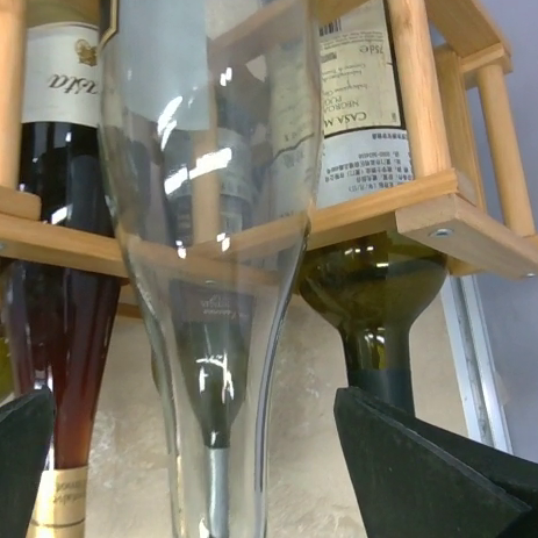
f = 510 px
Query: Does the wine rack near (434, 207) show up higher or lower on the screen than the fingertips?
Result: higher
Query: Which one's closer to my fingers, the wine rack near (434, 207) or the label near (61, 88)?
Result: wine rack
